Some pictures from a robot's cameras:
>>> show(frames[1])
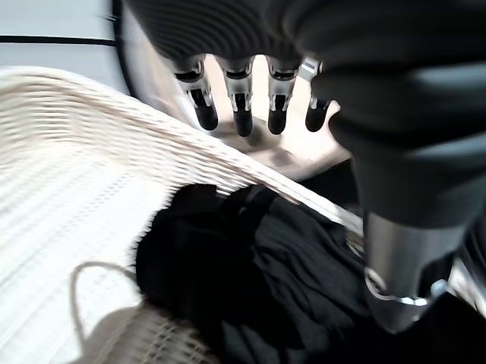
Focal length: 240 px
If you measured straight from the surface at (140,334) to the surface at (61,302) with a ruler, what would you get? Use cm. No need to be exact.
7

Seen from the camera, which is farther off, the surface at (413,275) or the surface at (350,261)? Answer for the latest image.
surface at (350,261)

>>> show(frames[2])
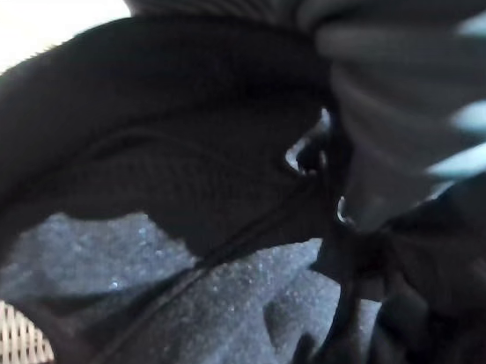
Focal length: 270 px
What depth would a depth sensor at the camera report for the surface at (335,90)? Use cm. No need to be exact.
8

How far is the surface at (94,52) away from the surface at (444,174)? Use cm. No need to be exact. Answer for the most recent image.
10

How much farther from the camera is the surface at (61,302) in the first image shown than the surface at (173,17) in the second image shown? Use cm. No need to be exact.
12

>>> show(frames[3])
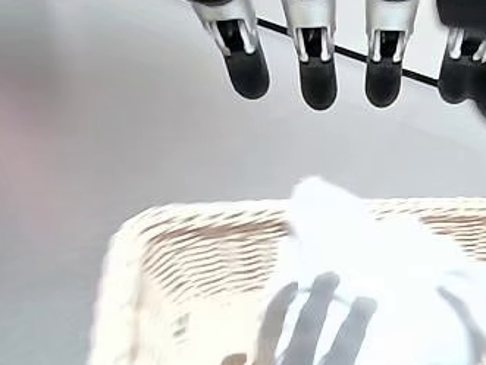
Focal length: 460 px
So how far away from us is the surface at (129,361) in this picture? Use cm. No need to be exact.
24

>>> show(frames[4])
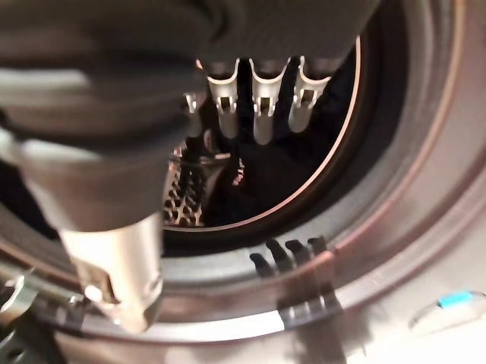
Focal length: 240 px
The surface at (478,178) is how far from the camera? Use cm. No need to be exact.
15

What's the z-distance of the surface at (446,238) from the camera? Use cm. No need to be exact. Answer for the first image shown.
6

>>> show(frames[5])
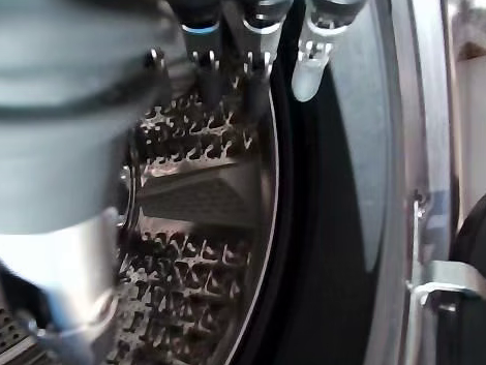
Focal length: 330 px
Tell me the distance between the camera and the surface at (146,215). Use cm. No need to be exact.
47

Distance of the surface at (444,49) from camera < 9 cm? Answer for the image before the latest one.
no

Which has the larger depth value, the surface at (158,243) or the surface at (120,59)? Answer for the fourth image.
surface at (158,243)

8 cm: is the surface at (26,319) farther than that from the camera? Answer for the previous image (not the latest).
yes

